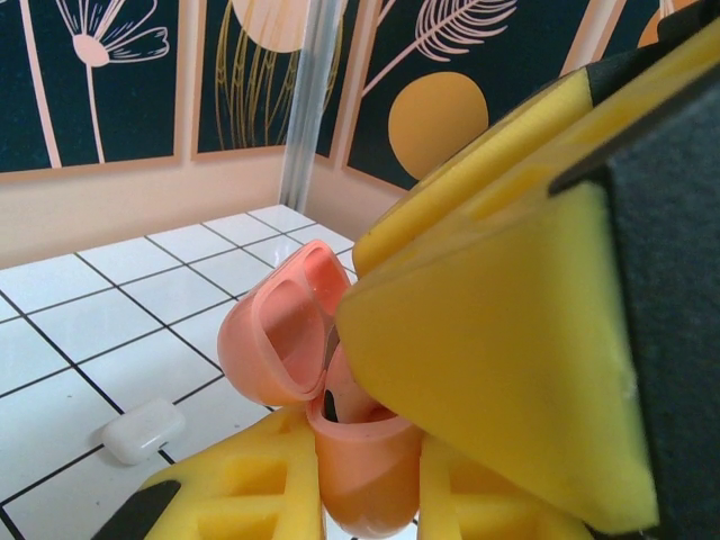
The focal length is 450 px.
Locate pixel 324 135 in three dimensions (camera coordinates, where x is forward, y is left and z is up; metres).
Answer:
(0.855, 0.064, 0.263)

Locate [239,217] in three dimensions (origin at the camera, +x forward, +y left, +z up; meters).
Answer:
(0.792, 0.212, 0.098)

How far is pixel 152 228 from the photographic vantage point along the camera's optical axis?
0.684m

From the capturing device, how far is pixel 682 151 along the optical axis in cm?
3.2

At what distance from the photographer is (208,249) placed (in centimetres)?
66.9

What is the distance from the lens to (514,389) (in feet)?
0.145

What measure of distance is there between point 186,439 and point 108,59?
45.3 centimetres

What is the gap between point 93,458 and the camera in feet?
1.143

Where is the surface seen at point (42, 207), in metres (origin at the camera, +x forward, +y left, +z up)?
(0.539, 0.386, 0.080)

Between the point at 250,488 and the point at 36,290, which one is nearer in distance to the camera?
the point at 250,488

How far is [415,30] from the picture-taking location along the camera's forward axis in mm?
706

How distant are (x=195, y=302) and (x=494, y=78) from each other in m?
0.535

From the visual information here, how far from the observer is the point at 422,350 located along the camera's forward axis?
0.052 meters

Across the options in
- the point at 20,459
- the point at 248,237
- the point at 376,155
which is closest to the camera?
the point at 20,459

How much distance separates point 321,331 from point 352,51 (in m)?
0.786

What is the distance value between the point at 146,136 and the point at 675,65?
675 mm

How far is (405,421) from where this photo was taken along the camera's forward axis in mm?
75

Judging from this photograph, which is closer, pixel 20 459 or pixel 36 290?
pixel 20 459

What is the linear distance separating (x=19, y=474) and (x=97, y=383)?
97 millimetres

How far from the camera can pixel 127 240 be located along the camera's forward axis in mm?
637

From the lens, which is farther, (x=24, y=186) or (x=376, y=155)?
(x=376, y=155)

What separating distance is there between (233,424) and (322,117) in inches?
24.39

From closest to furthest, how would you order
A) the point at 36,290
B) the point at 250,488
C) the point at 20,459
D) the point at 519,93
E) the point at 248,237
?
the point at 250,488 < the point at 20,459 < the point at 36,290 < the point at 519,93 < the point at 248,237
